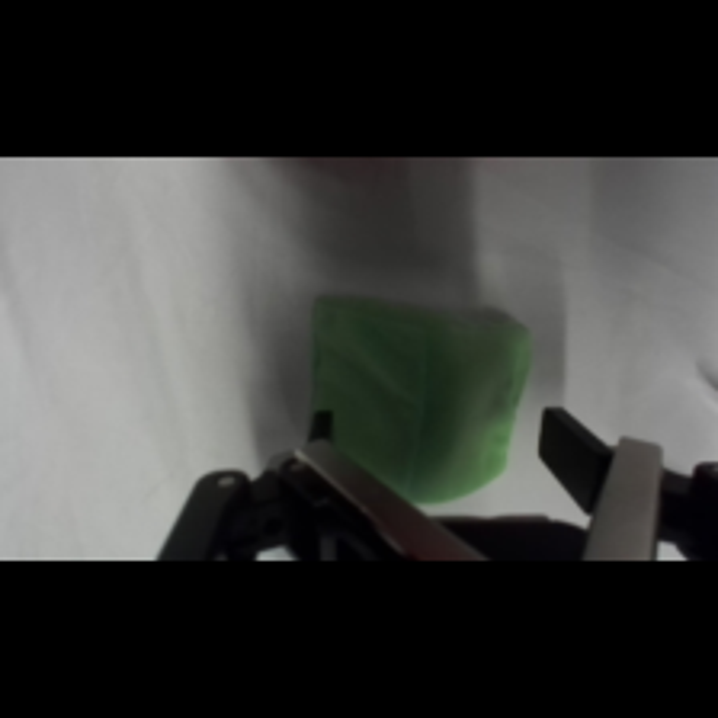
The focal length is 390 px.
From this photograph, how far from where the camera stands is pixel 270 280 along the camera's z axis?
0.176 meters

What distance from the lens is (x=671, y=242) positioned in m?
0.177

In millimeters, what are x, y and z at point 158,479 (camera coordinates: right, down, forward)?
(-103, 59, 198)

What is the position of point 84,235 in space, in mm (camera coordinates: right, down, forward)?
(-120, -56, 169)

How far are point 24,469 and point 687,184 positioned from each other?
0.341m

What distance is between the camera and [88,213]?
16.7 cm

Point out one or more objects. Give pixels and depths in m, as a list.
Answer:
- block [418, 402]: 0.152 m

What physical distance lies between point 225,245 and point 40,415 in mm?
124

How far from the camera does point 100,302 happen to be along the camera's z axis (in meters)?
0.176

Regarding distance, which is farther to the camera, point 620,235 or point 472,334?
point 620,235

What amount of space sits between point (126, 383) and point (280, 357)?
7.5 cm

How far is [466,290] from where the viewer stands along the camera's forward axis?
0.180 m

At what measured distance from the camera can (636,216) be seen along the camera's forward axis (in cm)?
17.4

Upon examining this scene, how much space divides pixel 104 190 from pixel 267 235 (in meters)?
0.071

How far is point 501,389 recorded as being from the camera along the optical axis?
0.559ft

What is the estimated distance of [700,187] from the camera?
0.172 m
